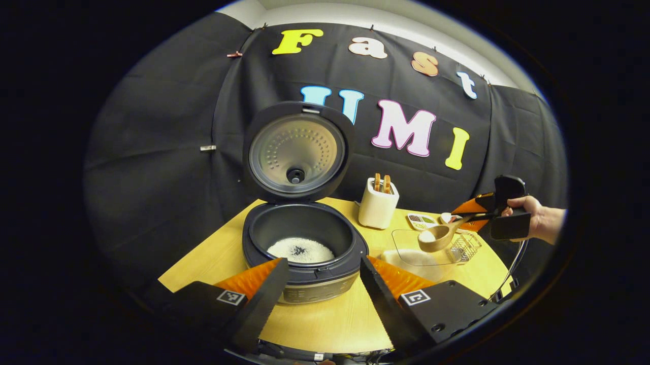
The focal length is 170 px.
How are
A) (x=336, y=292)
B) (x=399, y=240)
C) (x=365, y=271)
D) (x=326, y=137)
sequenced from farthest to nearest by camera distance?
1. (x=399, y=240)
2. (x=326, y=137)
3. (x=336, y=292)
4. (x=365, y=271)

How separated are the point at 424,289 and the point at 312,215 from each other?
347 millimetres

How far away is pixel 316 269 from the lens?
0.213 meters

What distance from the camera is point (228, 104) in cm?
72.0

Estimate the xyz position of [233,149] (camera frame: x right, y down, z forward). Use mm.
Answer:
(-523, -242, 810)

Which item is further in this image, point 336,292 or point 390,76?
point 390,76

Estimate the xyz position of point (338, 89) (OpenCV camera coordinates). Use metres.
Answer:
(0.075, -0.579, 0.713)

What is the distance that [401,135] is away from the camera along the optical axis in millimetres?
762

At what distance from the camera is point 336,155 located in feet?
1.195

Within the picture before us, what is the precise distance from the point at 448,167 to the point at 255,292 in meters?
1.084

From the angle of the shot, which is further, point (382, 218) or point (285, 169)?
point (382, 218)

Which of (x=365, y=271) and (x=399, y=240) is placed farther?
(x=399, y=240)

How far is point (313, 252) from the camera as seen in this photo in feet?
1.204

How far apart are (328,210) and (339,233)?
0.070 meters

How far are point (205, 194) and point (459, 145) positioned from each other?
1.574 metres

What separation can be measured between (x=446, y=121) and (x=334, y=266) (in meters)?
1.022

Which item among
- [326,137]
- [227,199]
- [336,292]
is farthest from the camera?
[227,199]

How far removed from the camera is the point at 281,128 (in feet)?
0.912

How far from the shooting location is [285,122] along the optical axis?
269 mm

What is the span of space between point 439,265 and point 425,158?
0.665 metres

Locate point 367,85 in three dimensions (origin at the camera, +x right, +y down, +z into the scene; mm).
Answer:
(234, -616, 687)

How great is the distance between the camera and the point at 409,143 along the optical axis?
2.540 feet

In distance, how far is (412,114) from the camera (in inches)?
27.95
